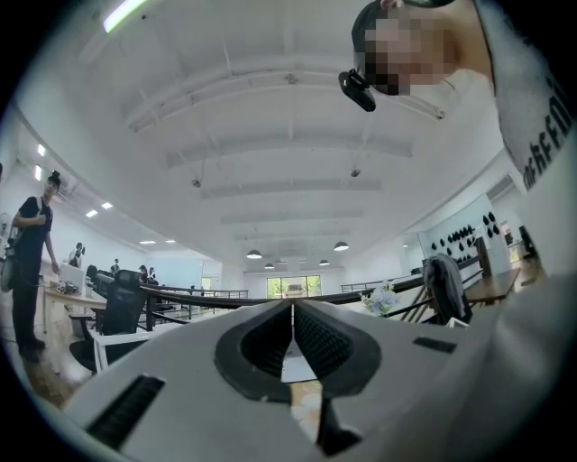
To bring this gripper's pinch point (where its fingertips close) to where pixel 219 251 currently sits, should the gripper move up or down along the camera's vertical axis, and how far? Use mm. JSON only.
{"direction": "down", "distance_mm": 782}

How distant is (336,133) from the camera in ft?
7.124

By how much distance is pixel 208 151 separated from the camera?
2.331 m

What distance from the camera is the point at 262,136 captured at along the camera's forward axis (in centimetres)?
224.1

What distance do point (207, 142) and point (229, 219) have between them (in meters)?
3.017

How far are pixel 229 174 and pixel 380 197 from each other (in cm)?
456.2

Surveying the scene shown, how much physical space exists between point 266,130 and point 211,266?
5166 mm

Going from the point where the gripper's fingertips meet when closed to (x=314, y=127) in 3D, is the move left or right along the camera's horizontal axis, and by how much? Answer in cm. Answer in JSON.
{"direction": "right", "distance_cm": 44.0}

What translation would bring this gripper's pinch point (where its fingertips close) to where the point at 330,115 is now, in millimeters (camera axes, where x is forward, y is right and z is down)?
(1751, 691, -1999)

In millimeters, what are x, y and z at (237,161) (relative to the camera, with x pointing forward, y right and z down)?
(2754, -1160, -1528)

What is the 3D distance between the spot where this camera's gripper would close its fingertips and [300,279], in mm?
6430

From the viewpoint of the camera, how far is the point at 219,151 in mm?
2341

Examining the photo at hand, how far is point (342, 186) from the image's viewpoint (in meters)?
3.575

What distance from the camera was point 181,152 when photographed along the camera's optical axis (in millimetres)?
2219

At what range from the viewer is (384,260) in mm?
4122

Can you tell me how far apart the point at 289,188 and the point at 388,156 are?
8.464ft

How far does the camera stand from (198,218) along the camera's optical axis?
12.874 feet

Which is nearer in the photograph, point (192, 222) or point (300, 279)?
point (192, 222)

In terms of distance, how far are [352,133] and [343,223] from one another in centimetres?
349.9

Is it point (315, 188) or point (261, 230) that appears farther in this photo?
point (261, 230)

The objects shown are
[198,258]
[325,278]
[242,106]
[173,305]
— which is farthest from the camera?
[325,278]

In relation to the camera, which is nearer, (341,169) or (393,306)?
(393,306)

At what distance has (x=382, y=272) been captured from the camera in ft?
13.491

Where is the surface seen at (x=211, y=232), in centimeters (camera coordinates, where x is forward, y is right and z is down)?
(453.5, -282.5, 8.6)

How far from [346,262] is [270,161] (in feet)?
18.881

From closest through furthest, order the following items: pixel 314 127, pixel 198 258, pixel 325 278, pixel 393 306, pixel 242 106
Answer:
pixel 393 306
pixel 242 106
pixel 314 127
pixel 198 258
pixel 325 278

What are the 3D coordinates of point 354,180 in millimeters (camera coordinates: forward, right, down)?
(3375, 1783, -1365)
